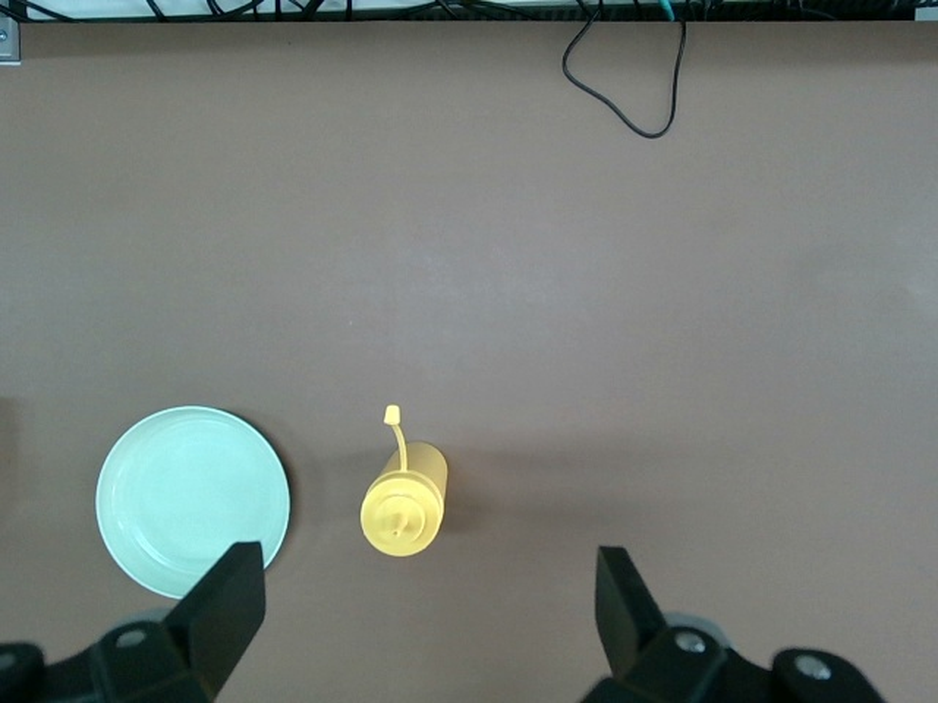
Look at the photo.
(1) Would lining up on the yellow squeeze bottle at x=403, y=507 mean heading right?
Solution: No.
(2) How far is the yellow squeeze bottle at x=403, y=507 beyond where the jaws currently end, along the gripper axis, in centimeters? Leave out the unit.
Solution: 25.3
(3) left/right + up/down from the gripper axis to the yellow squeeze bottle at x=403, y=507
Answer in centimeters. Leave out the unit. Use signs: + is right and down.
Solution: [-3.8, 8.5]
